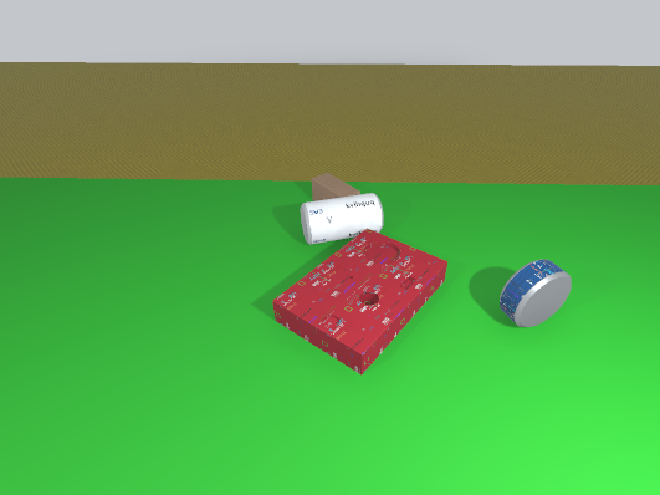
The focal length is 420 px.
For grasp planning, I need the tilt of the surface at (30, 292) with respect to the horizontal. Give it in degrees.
0°

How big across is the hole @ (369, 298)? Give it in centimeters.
2.5 centimeters

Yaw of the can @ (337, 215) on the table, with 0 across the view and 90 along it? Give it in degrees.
14°

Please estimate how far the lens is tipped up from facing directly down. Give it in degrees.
53°

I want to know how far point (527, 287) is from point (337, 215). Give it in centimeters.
28.7 centimeters

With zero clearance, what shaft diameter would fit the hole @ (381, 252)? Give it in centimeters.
5.3 centimeters

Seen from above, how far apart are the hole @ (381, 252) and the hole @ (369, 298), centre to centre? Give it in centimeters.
9.7 centimeters

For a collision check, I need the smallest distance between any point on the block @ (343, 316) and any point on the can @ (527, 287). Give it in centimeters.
8.4 centimeters

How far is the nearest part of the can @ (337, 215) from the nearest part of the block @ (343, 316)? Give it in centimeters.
0.9 centimeters

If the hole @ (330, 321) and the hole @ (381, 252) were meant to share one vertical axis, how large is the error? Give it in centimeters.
15.0 centimeters

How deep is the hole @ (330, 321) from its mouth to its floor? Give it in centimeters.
0.3 centimeters

